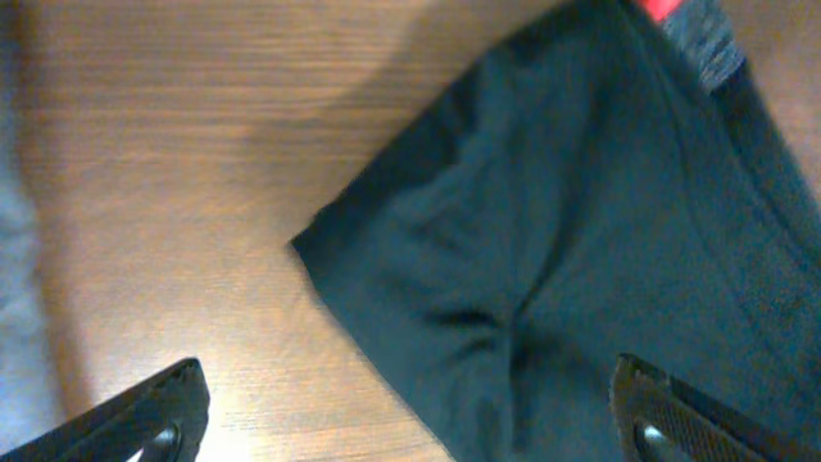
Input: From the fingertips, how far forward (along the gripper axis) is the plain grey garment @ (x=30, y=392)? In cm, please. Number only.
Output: 6.5
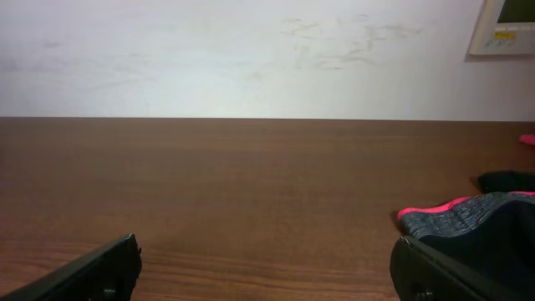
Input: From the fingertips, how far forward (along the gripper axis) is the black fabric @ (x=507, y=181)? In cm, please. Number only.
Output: 25.0
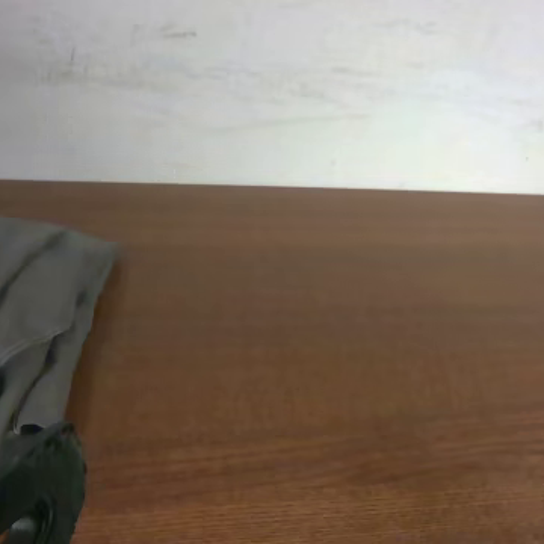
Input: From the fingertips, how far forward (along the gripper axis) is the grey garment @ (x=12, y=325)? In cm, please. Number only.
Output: 17.9
